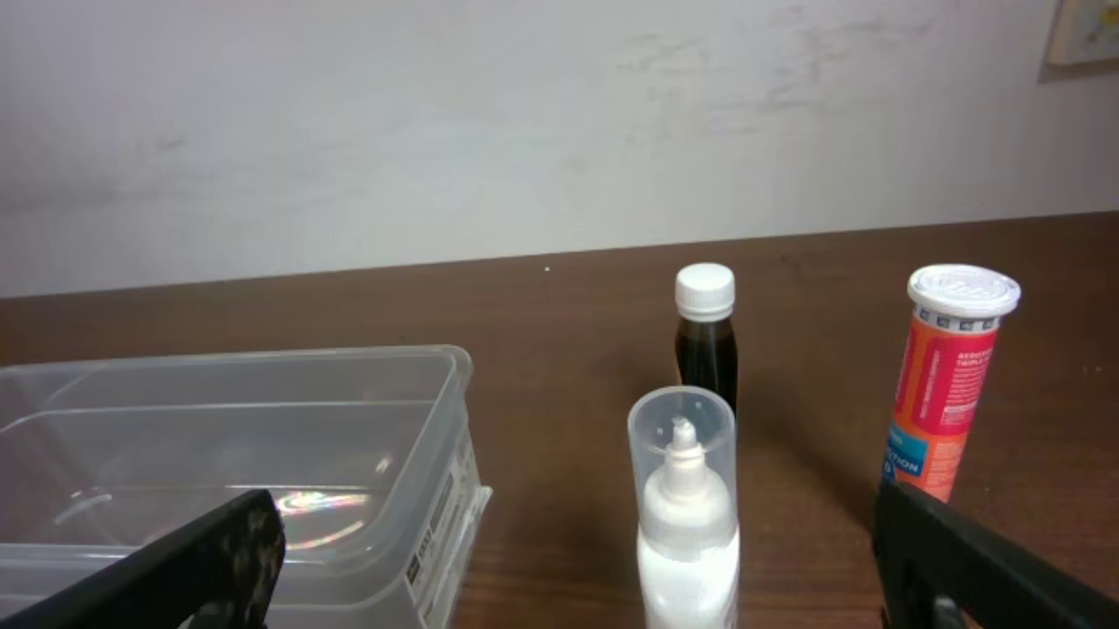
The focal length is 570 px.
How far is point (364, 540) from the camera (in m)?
0.199
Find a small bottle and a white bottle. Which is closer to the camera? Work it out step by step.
Small bottle: at (705, 343), depth ≈ 30.0 cm
White bottle: at (689, 516), depth ≈ 15.4 cm
Comparison: 15.4 < 30.0
Answer: white bottle
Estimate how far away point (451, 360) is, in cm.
29.0
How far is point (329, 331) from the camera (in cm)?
55.1
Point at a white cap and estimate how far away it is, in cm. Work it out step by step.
Pixel: (705, 280)
Opposite edges: (675, 293), (733, 293)
Size in pixels = 733 - 675 = 58 px
True size ≈ 2.9 cm
Distance = focal length × true size / size in pixels = 570 × 2.9 / 58 = 28.5 cm
